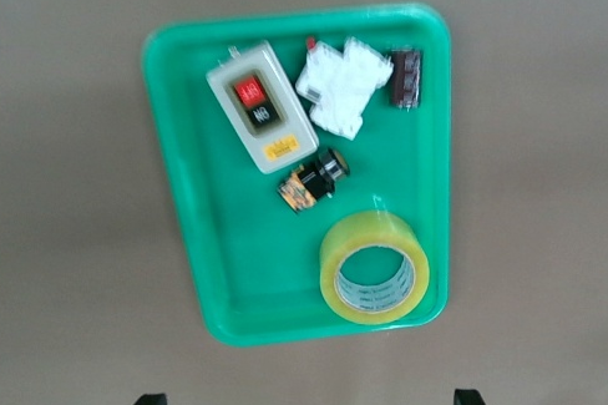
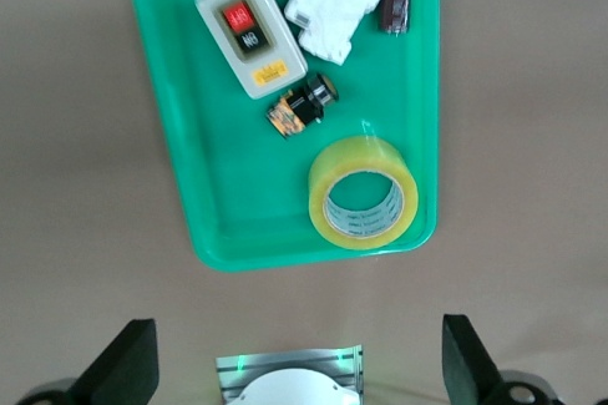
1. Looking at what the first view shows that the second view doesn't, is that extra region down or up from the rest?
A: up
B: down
A: up
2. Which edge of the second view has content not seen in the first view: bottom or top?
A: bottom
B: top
A: bottom
